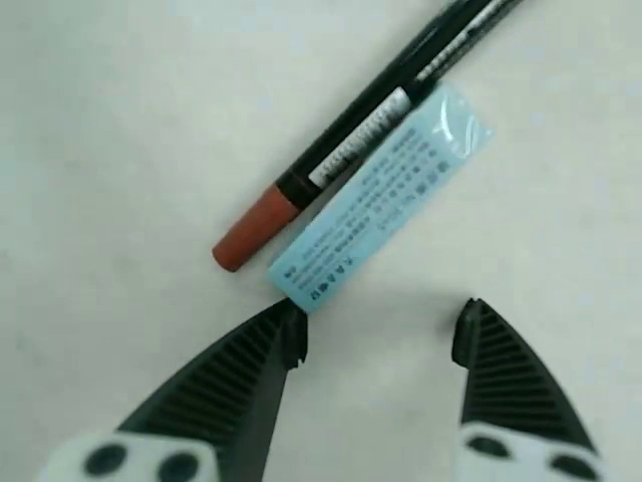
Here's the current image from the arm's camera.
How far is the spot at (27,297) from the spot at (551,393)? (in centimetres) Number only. 15.5
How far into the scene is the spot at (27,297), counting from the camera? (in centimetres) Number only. 14.8
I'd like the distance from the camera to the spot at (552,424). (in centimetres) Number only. 8.2
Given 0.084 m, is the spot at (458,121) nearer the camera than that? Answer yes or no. no
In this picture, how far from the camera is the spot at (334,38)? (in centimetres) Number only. 12.0
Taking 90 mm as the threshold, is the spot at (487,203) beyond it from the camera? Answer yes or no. yes
